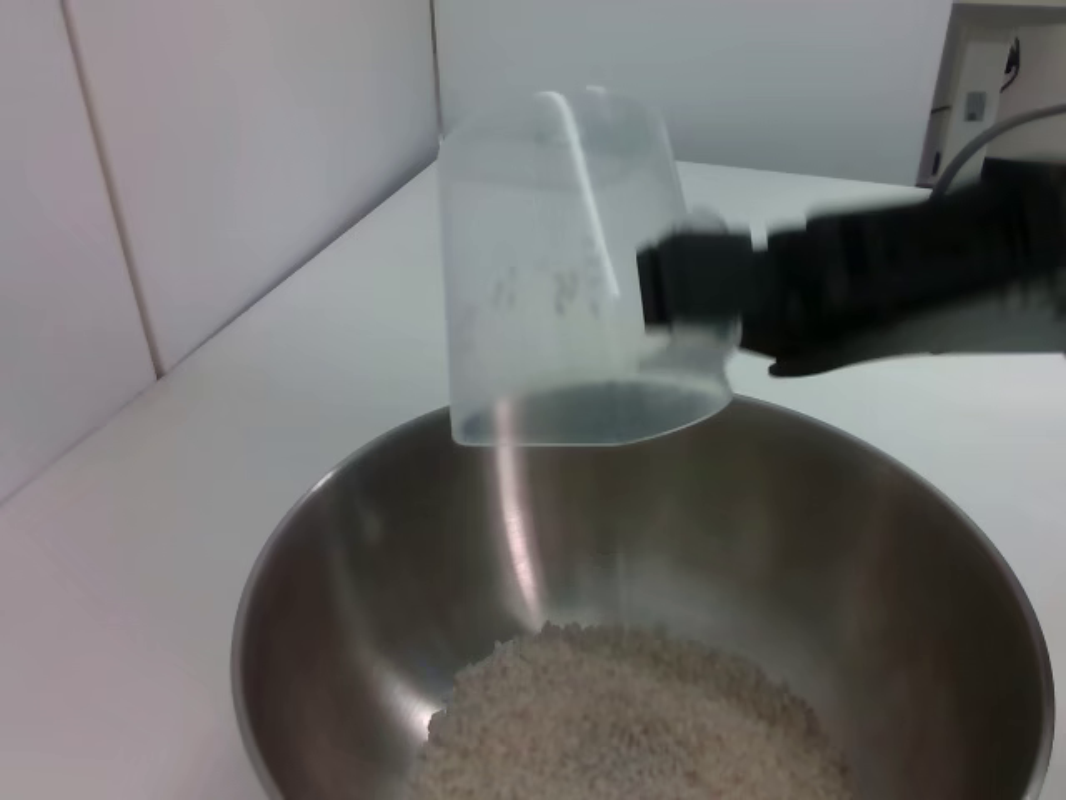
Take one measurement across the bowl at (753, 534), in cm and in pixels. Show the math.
True span ≈ 22.2 cm
Opposite edges: (242, 599), (1026, 599)
Span in pixels = 1026 - 242 = 784 px
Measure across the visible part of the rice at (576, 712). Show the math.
True span ≈ 12.9 cm
Opposite edges: (440, 712), (811, 712)
Span in pixels = 811 - 440 = 371 px
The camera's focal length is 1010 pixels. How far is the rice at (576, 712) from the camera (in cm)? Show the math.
Depth = focal length * true span / span in pixels = 1010 * 12.9 / 371 = 35.1 cm
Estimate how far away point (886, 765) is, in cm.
32.9
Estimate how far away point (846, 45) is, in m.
0.76
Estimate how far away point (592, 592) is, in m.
0.40
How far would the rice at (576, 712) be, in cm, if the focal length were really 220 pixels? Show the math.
Depth = focal length * true span / span in pixels = 220 * 12.9 / 371 = 7.6 cm
